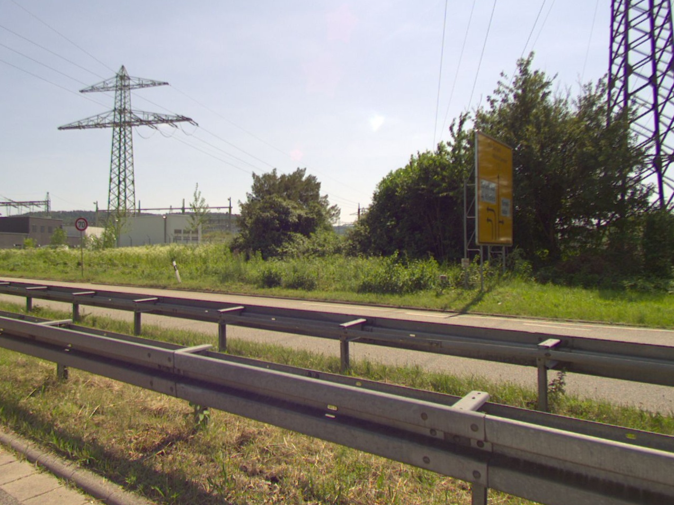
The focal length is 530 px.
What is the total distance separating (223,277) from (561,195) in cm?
1484

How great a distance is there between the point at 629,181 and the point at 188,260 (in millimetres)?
22351

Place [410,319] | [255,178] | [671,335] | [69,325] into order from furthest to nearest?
[255,178]
[410,319]
[671,335]
[69,325]

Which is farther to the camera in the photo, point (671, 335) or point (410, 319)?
point (410, 319)

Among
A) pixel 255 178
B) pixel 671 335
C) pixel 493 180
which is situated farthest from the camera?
pixel 255 178

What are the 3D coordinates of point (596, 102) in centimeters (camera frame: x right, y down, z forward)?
(1046, -598, 2323)

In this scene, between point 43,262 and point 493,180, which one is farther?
point 43,262

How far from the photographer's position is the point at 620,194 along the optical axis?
2261 centimetres

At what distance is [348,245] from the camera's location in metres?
27.1

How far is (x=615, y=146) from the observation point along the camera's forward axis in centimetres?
2280

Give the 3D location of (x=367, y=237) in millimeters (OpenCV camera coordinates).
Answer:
(1489, -761, 27195)

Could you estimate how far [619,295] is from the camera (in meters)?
18.0

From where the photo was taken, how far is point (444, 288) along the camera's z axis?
1793 centimetres

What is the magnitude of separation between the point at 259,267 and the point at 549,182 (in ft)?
43.2

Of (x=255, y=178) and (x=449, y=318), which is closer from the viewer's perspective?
(x=449, y=318)

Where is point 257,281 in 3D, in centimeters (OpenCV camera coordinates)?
(-324, 113, 2113)

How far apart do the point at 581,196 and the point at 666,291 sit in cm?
816

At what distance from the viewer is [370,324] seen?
12.0 metres

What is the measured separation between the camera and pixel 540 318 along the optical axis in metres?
14.4

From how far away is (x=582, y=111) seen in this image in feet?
73.7

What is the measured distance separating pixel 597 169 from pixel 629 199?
282cm

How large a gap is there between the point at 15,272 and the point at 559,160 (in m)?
32.3

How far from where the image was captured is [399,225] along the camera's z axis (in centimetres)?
2781
